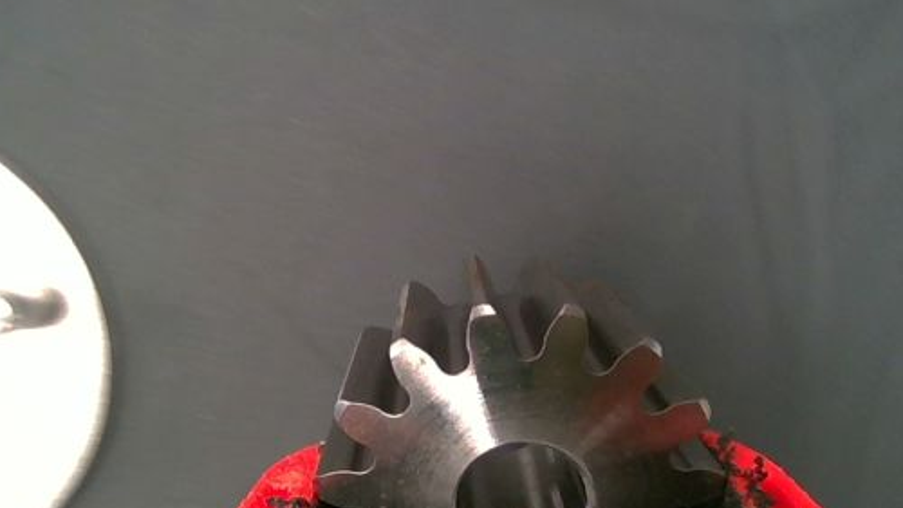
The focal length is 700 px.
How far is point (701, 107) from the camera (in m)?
0.206
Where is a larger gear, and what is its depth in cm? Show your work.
Pixel: (510, 469)
Endpoints: (336, 429), (691, 506)
Apparent span = sqrt((691 - 336)**2 + (506 - 429)**2) = 363 px
Physical span ~ 4.2 cm
Distance = focal length * physical span / apparent span = 700 * 4.2 / 363 = 8.1 cm
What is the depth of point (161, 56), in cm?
19.3
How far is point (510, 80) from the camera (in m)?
0.202
